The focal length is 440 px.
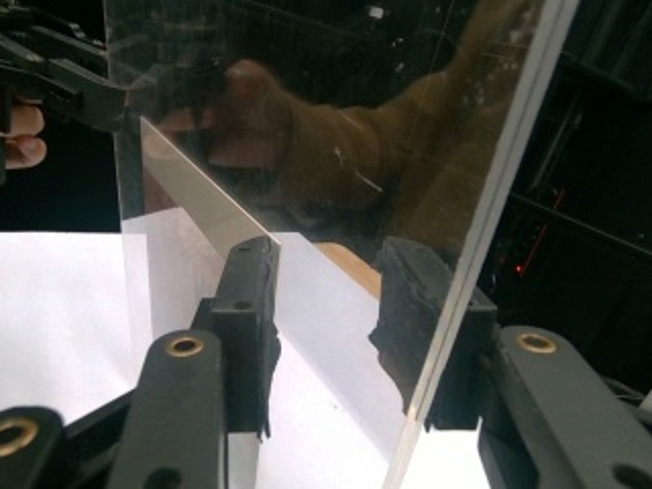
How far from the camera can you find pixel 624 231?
157.0 cm

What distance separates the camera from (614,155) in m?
1.70

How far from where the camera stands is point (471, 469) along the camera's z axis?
15.41 inches

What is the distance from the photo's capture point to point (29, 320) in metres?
0.39

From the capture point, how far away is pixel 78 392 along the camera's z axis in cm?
33.3

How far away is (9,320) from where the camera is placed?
0.38 meters

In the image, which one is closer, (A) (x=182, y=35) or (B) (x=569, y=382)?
(B) (x=569, y=382)

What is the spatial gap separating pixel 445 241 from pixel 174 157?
142mm

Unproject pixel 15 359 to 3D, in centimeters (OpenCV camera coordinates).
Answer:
(-25.3, 9.4, 34.1)

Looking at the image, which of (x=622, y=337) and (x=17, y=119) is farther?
(x=622, y=337)

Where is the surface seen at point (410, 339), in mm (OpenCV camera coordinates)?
(14, 16, 76)

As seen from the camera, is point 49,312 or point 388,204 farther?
point 49,312

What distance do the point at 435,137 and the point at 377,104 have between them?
0.046 feet

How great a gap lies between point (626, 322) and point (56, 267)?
186.7 centimetres

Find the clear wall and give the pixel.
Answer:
(320,123)

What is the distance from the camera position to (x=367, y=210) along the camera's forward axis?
0.08 metres

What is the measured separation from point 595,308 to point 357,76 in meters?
1.87

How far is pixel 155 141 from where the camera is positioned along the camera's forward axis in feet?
0.63
